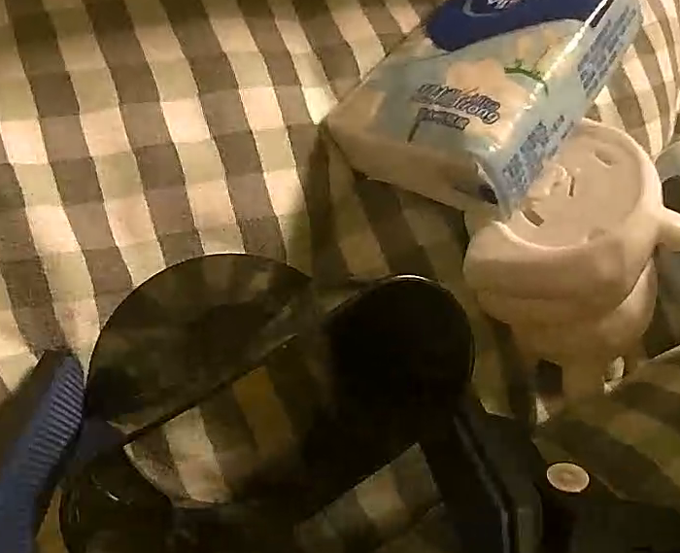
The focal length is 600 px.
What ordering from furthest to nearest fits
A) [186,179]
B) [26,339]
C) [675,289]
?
[675,289] → [186,179] → [26,339]

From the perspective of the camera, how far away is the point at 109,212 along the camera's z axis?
11.1 centimetres

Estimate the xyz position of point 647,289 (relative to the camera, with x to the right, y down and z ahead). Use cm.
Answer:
(7.0, 0.5, 12.3)

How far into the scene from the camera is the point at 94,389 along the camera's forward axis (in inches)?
4.18

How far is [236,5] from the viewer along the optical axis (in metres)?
0.138

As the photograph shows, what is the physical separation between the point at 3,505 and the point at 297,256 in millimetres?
82

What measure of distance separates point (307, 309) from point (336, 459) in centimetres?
3.4

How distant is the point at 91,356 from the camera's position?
0.352 feet

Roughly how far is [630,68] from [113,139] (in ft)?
0.510

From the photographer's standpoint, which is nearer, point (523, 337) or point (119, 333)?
point (119, 333)

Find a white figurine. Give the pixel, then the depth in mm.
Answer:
(569, 272), 112 mm

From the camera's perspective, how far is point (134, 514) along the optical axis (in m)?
0.109

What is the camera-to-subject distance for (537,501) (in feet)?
0.263

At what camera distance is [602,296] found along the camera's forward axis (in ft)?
0.373

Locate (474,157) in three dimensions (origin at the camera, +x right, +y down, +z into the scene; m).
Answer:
(0.025, -0.021, 0.108)

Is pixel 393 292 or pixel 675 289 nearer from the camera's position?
pixel 393 292

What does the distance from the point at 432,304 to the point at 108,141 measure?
0.074 meters

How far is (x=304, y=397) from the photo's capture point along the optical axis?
128 mm
